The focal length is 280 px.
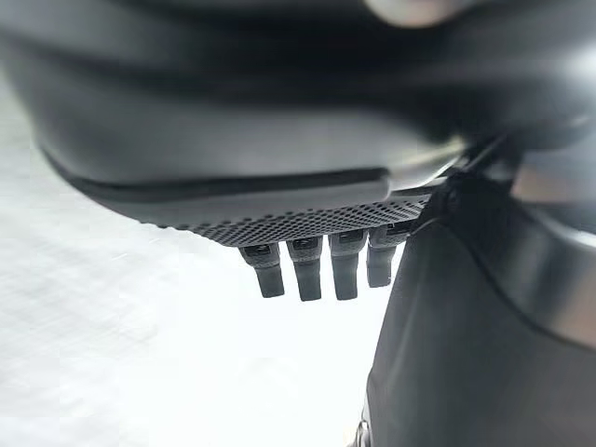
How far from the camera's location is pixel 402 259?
0.078 meters

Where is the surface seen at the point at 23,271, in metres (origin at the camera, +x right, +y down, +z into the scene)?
(-0.557, 0.071, 0.536)

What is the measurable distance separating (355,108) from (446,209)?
0.033 metres

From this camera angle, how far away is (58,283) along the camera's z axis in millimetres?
567

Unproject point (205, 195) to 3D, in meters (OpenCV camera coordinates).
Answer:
(-0.025, -0.009, 0.066)

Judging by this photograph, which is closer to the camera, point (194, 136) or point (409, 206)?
point (194, 136)

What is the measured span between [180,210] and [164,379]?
71.6cm

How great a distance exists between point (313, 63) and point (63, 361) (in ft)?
2.424

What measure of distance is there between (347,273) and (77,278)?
677 millimetres

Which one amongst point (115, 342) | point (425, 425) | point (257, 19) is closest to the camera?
point (257, 19)

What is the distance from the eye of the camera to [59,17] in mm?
37

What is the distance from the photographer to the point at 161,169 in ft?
0.192

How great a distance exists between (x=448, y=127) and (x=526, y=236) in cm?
2.5

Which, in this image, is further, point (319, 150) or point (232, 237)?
point (232, 237)

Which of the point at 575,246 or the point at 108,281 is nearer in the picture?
the point at 575,246

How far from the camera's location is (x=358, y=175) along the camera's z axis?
0.218 ft

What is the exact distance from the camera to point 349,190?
6.8 cm

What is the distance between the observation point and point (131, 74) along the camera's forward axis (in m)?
0.044

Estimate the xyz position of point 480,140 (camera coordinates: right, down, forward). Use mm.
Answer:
(35, -20, 58)

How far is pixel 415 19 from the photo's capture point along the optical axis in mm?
40

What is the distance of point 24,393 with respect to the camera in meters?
0.482

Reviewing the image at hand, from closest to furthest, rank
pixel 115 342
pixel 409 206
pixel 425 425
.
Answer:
1. pixel 425 425
2. pixel 409 206
3. pixel 115 342

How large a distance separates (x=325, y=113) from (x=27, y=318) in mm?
734
